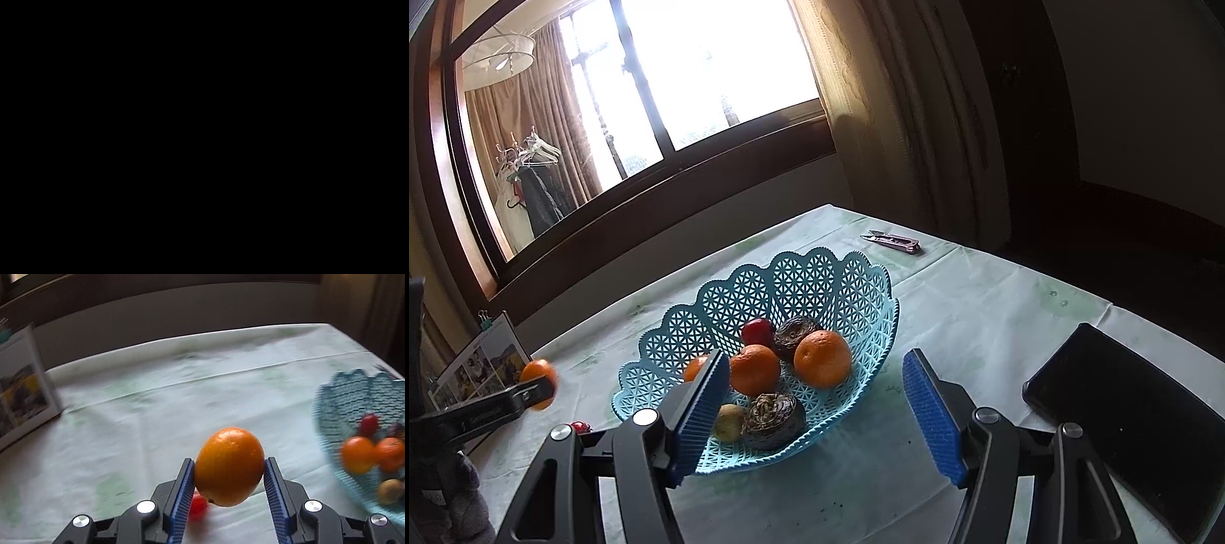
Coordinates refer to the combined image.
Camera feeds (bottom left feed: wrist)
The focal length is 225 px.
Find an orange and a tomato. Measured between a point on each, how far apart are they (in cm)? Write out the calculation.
Orange: pixel (228, 465), depth ≈ 10.7 cm
Tomato: pixel (197, 505), depth ≈ 16.5 cm
Difference in the image plane ≈ 5.5 cm
Depth difference = 16.5 − 10.7 = 5.8 cm
Total distance = √(difference in the image plane² + depth difference²) = √(5.5² + 5.8²) = 8.0 cm
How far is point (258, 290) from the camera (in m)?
0.654
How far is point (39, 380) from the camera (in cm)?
22.7
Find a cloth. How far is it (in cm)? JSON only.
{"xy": [123, 450], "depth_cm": 22.4}
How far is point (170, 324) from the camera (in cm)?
62.3
